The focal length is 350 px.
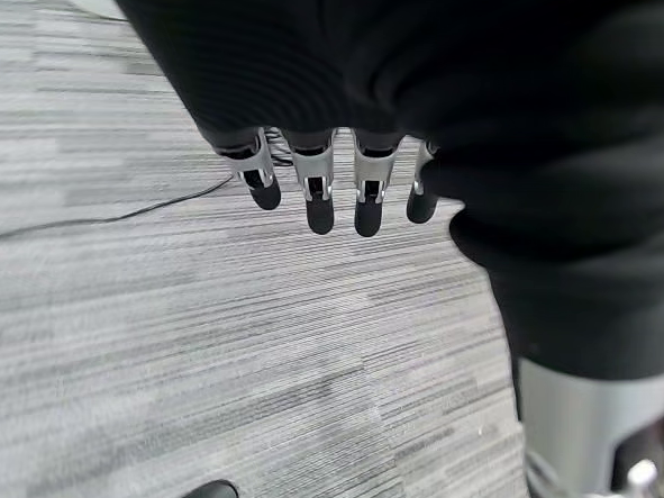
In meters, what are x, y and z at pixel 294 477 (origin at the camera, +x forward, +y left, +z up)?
(0.527, 0.059, -0.359)

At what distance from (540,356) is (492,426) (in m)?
0.752

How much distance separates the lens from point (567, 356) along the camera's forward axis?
0.059m

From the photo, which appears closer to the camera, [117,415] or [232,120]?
[232,120]

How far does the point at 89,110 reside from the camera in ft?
2.254

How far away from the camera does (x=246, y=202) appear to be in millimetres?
705

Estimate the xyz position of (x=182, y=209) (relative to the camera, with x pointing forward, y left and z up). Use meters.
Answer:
(0.657, 0.273, 0.071)

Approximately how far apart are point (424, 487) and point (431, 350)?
246 mm

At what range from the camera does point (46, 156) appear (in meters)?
0.626

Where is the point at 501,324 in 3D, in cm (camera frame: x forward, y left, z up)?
(79.1, -39.9, -17.8)

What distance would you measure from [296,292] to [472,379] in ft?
1.355

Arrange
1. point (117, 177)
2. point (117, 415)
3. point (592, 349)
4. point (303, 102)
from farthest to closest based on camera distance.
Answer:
point (117, 177) > point (117, 415) > point (303, 102) > point (592, 349)

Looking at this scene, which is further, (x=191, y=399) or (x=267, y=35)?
(x=191, y=399)

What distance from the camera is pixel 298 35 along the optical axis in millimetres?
62

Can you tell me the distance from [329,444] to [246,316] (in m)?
0.259

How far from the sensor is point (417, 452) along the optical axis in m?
0.598

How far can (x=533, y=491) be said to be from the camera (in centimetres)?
8.5

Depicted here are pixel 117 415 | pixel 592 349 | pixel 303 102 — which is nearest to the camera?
pixel 592 349

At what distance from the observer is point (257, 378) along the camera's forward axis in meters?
0.572

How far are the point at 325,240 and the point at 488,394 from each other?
473mm

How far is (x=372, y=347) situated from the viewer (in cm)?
65.9

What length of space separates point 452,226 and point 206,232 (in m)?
0.630

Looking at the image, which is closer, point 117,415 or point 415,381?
point 117,415
